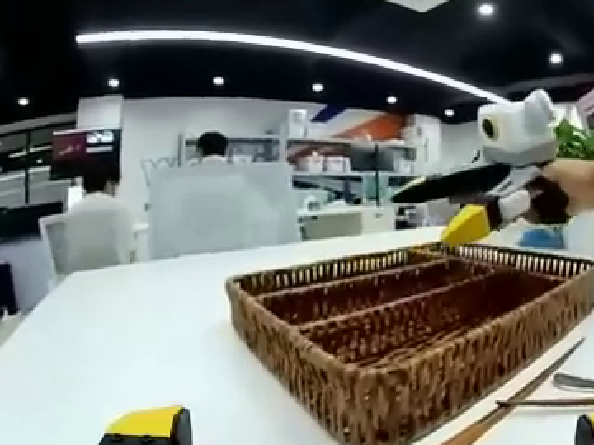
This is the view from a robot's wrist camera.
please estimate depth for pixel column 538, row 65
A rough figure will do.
The camera is 3.2 m from pixel column 538, row 65.
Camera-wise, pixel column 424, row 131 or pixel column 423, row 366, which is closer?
Pixel column 423, row 366 is closer to the camera.
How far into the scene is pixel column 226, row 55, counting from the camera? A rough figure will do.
Roughly 3.9 m from the viewpoint.
